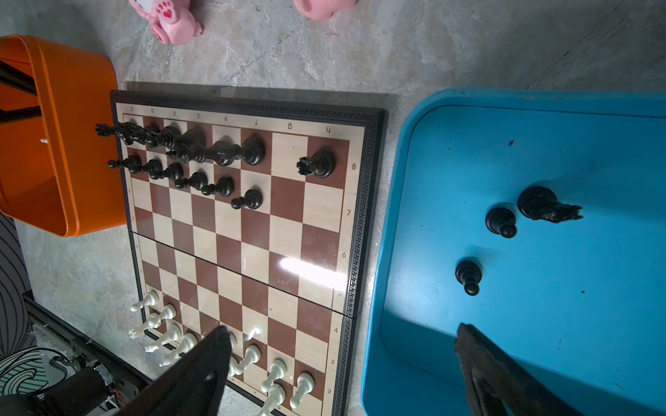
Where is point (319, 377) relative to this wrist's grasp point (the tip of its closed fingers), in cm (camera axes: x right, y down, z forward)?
(-2.0, 9.3, 11.5)

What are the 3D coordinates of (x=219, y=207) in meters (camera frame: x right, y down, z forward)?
(-0.112, 0.002, 0.213)

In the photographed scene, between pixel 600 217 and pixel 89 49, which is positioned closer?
pixel 600 217

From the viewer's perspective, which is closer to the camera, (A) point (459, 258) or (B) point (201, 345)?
(B) point (201, 345)

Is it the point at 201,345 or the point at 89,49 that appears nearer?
the point at 201,345

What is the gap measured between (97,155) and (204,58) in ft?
0.534

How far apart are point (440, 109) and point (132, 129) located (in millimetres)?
257

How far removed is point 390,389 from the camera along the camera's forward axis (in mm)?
165

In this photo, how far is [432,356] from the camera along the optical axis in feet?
0.588

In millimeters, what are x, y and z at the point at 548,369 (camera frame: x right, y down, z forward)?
(133, 100, 151)

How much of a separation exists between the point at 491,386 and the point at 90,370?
596 millimetres

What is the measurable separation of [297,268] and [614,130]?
0.208 metres

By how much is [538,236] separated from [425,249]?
6.5 centimetres

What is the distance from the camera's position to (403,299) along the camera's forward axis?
0.586ft

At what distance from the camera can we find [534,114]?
0.129 meters

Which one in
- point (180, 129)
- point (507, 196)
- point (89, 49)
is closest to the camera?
point (507, 196)

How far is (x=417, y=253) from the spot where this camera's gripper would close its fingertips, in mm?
93

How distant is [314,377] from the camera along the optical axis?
21.2 centimetres

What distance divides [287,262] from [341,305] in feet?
0.181

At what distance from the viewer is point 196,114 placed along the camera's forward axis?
7.99 inches

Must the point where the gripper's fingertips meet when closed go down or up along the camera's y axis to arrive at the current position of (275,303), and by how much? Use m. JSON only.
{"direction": "down", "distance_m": 0.033}

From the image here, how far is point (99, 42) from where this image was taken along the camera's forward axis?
0.255 m

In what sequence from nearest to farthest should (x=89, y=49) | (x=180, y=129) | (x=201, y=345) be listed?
(x=201, y=345) < (x=180, y=129) < (x=89, y=49)

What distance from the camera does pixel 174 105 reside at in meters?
0.211

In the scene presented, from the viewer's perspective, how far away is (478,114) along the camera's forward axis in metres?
0.138

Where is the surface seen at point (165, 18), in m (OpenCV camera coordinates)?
(-0.132, -0.130, 0.174)

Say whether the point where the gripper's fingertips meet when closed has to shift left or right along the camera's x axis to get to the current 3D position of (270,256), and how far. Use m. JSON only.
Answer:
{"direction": "left", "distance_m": 0.061}
